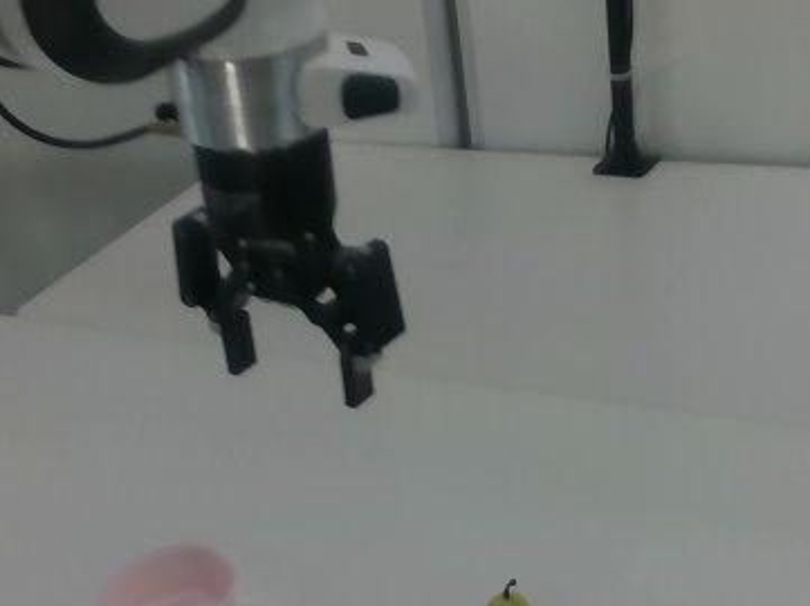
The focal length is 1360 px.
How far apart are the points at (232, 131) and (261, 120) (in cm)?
1.6
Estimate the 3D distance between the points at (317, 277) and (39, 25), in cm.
21.9
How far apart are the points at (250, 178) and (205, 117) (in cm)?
4.0
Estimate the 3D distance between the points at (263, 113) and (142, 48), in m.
0.093
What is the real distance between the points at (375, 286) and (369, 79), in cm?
11.4
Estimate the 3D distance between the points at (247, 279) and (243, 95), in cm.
13.3
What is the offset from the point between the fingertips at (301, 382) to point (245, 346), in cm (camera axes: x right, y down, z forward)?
-3.7, -2.3, 1.4
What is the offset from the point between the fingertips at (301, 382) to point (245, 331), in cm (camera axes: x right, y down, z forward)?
-3.6, -3.3, 1.1
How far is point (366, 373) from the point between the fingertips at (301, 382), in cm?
6.0
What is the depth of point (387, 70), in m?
0.715
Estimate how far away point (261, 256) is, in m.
0.784
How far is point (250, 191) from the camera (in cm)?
73.0
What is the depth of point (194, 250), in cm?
81.3
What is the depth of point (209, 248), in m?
0.815
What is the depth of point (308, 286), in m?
0.776
